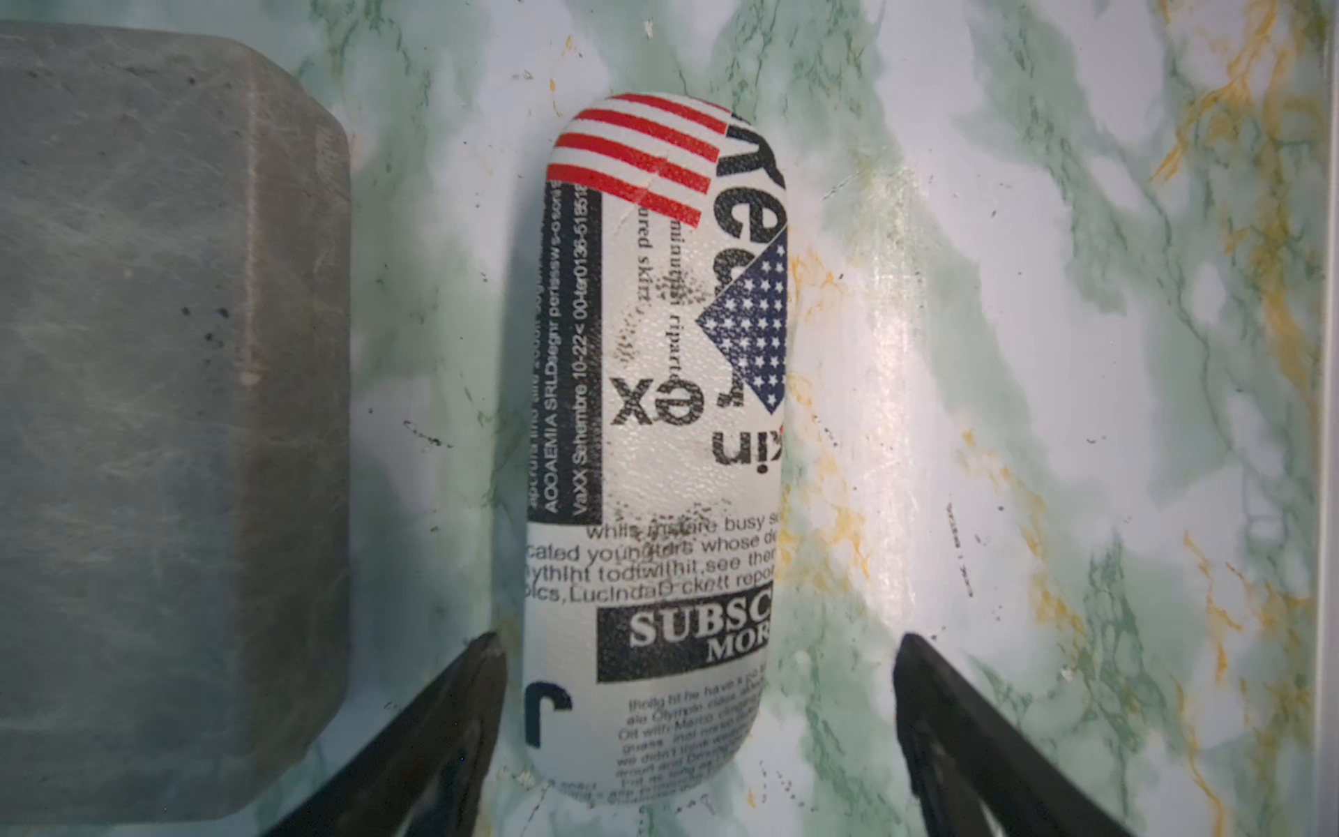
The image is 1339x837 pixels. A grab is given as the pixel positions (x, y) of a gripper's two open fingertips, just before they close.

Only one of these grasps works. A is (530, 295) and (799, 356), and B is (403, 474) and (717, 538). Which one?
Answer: A

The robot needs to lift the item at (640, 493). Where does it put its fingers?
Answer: [[517, 428], [807, 439]]

